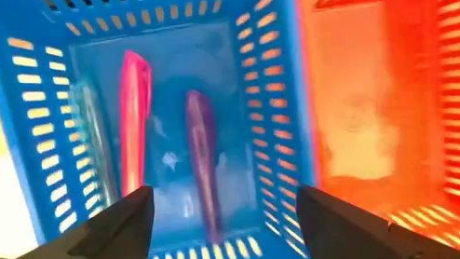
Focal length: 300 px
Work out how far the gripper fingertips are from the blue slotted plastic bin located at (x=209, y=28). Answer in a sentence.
The fingertips are 0.10m from the blue slotted plastic bin.

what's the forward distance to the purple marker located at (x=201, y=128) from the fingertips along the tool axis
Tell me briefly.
Close to 0.06m.

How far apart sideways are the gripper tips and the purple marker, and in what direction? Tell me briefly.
About 0.01m to the left.

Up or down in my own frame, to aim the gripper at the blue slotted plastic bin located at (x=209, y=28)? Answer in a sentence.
In the end effector's frame, the vertical direction toward the blue slotted plastic bin located at (x=209, y=28) is up.

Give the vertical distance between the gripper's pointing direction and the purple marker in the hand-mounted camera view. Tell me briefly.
Estimate: 0.01m up.

